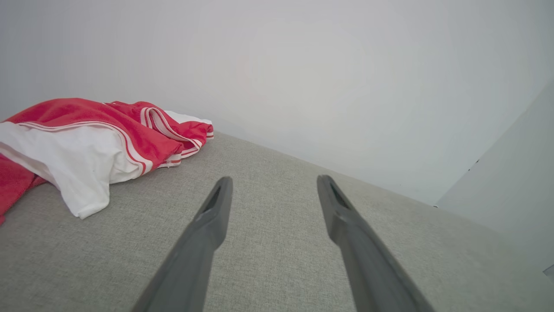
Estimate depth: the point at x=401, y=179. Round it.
Depth: 69 centimeters.
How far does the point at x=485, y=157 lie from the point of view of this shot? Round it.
Close to 71 centimeters.
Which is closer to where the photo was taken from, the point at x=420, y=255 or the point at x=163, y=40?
The point at x=420, y=255, it seems.
